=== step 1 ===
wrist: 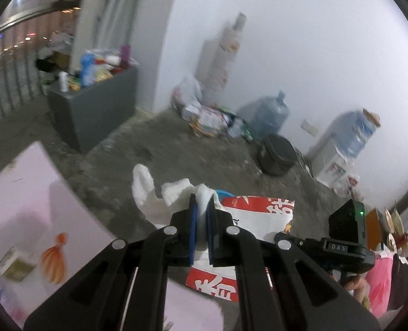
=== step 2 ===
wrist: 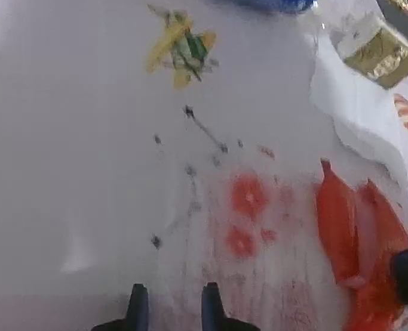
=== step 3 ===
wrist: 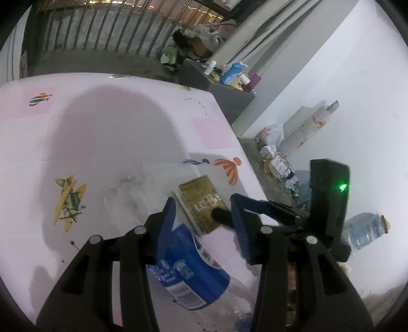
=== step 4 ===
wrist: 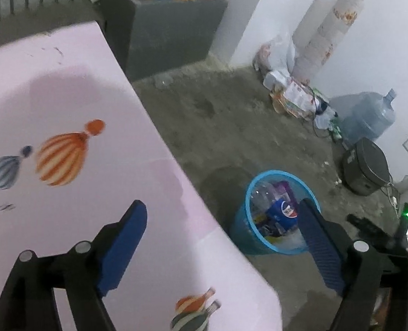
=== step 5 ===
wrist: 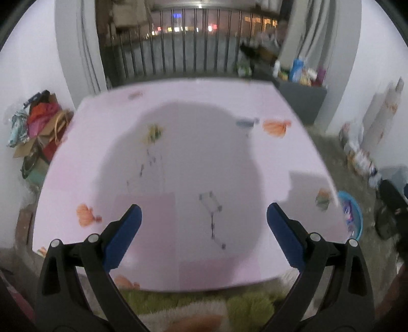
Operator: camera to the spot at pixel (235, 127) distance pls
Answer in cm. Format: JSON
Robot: {"estimate_cm": 33.6}
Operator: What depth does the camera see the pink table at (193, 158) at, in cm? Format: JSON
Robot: {"estimate_cm": 27.5}
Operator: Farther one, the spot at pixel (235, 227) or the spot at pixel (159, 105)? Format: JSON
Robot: {"estimate": "spot at pixel (159, 105)"}
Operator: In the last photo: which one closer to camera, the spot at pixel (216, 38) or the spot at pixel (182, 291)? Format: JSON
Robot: {"estimate": "spot at pixel (182, 291)"}
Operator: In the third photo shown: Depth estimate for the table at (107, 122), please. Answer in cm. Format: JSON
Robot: {"estimate_cm": 22.5}
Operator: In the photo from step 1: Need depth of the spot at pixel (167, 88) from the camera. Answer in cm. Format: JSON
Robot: {"estimate_cm": 120.8}
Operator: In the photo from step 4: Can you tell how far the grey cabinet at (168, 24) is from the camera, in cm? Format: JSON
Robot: {"estimate_cm": 80.6}
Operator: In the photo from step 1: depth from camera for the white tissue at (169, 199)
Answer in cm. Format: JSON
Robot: {"estimate_cm": 13.3}
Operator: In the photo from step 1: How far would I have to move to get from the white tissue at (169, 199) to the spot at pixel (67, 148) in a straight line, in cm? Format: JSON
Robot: {"estimate_cm": 110.5}
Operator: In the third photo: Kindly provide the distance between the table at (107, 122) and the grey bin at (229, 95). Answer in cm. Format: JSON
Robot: {"estimate_cm": 95.3}
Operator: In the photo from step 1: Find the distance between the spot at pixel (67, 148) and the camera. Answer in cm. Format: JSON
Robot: {"estimate_cm": 81.1}
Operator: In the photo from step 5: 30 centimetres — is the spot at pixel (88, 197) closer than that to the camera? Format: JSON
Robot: {"estimate": true}
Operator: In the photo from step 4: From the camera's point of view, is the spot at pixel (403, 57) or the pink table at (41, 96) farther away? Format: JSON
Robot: {"estimate": "spot at pixel (403, 57)"}
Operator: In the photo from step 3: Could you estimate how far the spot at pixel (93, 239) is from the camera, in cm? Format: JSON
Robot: {"estimate_cm": 6.2}
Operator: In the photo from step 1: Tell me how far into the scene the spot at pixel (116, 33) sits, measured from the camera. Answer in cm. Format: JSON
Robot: {"estimate_cm": 80.9}
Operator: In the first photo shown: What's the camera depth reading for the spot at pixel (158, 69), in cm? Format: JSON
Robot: {"estimate_cm": 98.5}
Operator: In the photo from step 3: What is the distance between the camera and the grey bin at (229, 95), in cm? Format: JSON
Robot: {"estimate_cm": 102.0}
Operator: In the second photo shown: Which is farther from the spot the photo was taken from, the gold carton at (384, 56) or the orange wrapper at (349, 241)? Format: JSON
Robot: {"estimate": "gold carton"}
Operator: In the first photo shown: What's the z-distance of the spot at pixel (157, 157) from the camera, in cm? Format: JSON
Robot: {"estimate_cm": 98.5}
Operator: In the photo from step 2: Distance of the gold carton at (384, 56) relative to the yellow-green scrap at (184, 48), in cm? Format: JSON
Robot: {"estimate_cm": 20.6}
